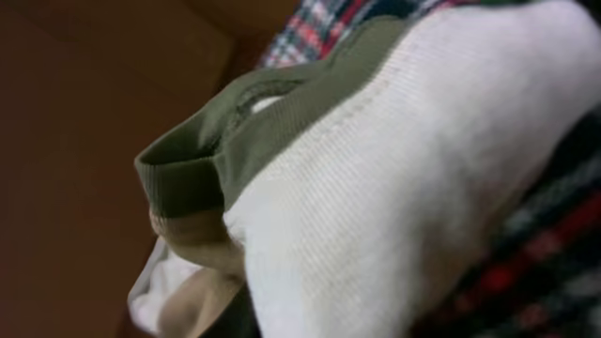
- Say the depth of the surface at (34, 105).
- 0.340 meters
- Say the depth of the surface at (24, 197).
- 0.353 meters
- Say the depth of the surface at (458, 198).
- 0.056 meters
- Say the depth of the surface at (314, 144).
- 0.061 meters
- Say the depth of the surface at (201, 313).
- 0.103 meters
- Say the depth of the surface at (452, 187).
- 0.055 meters
